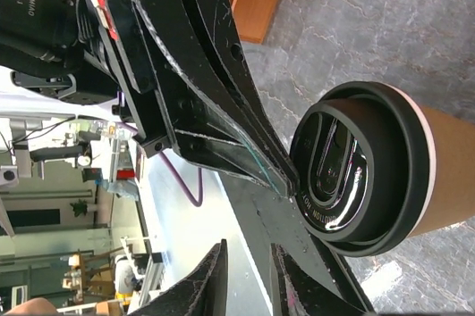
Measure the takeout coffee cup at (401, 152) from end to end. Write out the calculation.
Real size: about 10.4 cm
Opposite edges: (297, 194), (472, 125)
Size in pixels = sqrt((472 - 297)^2 + (194 - 125)^2) = 188 px
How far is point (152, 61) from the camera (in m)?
0.180
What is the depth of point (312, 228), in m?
0.189
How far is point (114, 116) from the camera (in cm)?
46.5
